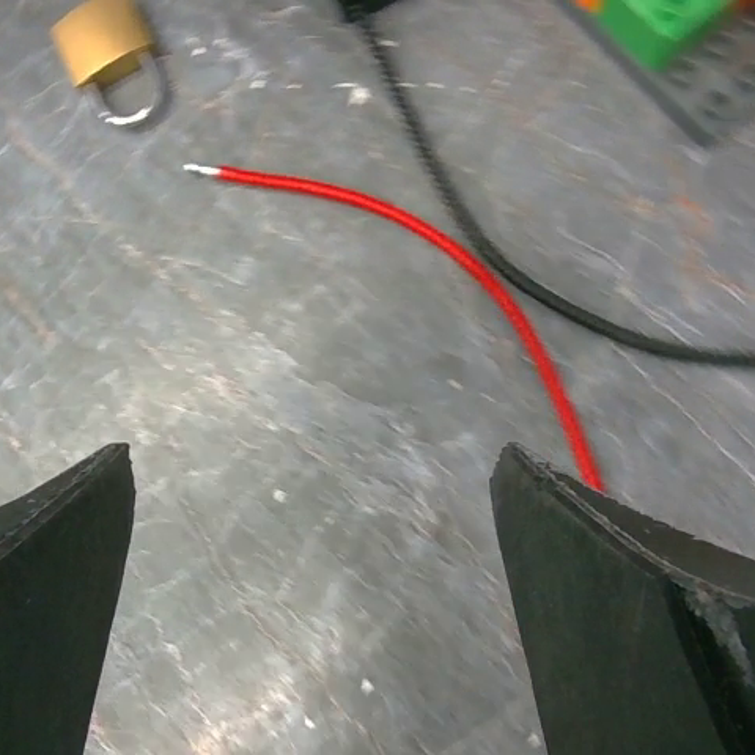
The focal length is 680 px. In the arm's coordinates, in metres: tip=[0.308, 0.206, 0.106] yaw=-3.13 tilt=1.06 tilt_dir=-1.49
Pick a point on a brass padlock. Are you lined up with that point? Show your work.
Brass padlock: at (104, 38)
Spot straight below the gripper: (346, 473)
Gap right in the image ≈ -0.099 m
Gap up in the image ≈ 0.176 m
Image right, in the arm's axes = (cos(yaw), sin(yaw)) = (cos(-3.13), sin(-3.13)) = (-1.000, -0.012)
Image up, in the arm's axes = (-sin(yaw), cos(yaw)) = (0.012, -1.000)
Move = gap right × image right + gap up × image up = -0.099 × (-1.000, -0.012) + 0.176 × (0.012, -1.000) = (0.101, -0.175) m
Goal = tip + move = (0.308, 0.206) + (0.101, -0.175) = (0.409, 0.031) m
Distance to move = √(0.101² + (-0.175)²) = 0.202 m
Lined up (within 0.02 m)? 0.202 ≥ 0.02, so no
